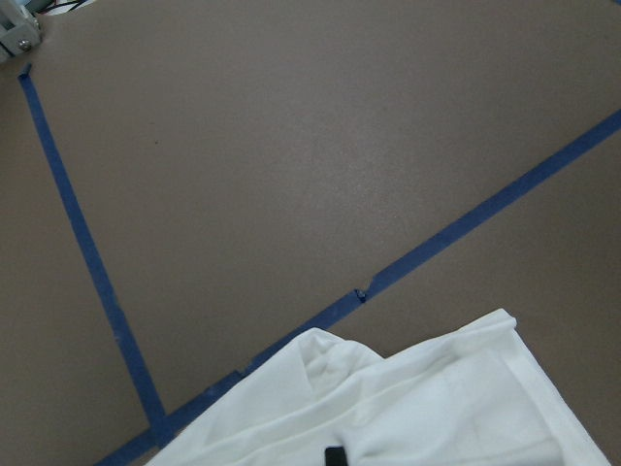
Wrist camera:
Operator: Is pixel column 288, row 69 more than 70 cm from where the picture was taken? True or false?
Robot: false
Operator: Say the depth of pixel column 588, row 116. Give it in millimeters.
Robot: about 271 mm
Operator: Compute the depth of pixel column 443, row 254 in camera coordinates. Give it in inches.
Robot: about 9.7 in
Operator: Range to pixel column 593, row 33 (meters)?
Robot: about 0.301 m
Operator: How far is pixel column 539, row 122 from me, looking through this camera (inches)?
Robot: about 10.9 in
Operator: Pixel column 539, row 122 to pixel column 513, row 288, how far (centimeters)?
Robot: about 11.3 cm
